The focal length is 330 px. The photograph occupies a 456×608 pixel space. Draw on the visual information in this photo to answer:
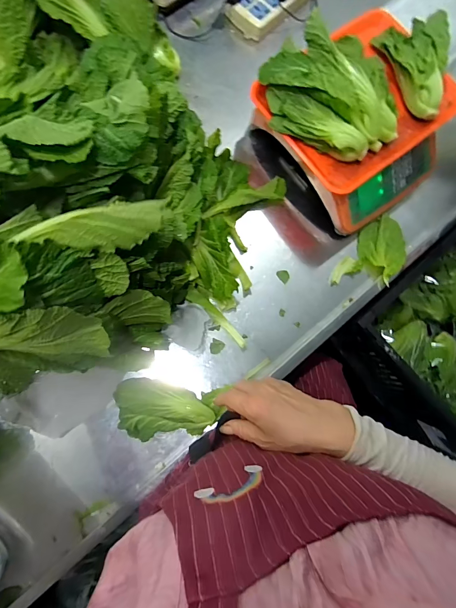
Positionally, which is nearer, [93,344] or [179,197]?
[93,344]

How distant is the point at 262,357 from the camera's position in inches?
22.46

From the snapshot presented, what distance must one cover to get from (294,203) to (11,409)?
61.8 cm

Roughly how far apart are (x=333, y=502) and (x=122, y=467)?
0.39 m

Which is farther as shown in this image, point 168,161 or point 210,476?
point 168,161

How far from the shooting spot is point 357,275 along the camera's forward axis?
613 mm

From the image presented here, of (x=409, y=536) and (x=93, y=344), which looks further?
(x=93, y=344)

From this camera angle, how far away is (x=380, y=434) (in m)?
0.36

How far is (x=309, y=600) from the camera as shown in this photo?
0.19m

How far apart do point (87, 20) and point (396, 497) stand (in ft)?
2.65

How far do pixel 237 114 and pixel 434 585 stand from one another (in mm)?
712

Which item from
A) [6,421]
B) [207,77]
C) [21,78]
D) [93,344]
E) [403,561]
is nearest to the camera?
[403,561]

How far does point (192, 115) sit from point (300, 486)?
0.55 meters

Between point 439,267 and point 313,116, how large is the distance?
1.418 feet

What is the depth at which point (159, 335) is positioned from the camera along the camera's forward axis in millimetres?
535

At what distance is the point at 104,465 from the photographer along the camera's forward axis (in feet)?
1.73

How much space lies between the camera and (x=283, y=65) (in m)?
0.49

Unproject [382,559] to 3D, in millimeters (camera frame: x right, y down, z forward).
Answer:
(100, 165, 215)

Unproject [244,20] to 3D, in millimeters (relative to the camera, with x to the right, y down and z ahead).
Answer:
(31, -554, 649)

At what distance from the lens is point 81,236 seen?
0.37 m

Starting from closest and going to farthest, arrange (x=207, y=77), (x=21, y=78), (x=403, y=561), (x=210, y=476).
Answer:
(x=403, y=561) < (x=210, y=476) < (x=21, y=78) < (x=207, y=77)

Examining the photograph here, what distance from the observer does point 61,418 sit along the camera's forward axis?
21.16 inches

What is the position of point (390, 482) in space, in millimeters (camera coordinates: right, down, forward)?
(135, 148, 277)
